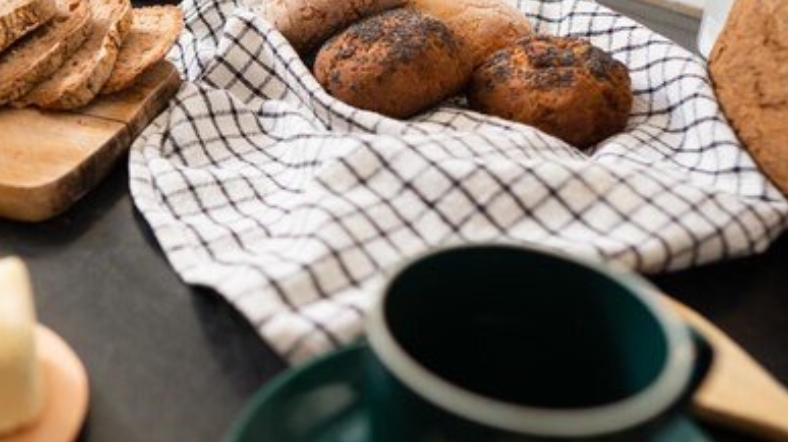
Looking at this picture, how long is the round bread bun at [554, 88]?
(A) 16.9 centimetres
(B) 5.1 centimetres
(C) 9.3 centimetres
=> C
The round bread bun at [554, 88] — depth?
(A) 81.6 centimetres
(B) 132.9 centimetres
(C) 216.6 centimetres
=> A
